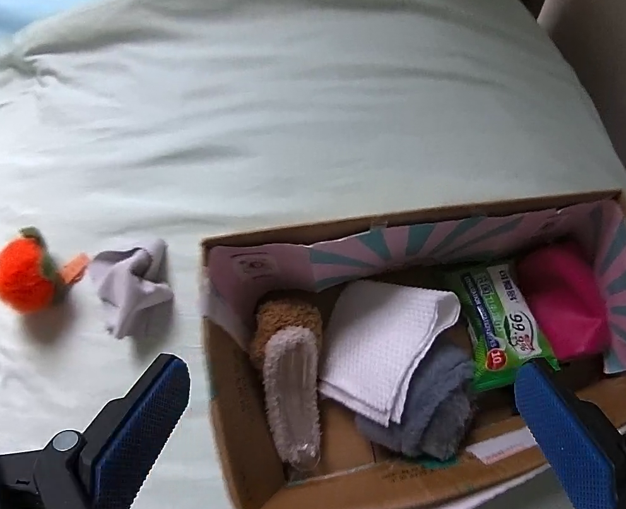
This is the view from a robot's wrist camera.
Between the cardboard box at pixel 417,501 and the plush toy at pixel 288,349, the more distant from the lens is the plush toy.
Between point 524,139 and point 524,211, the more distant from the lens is point 524,139.
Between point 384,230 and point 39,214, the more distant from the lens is point 39,214.
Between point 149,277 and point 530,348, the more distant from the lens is point 149,277.
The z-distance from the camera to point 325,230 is 9 inches.
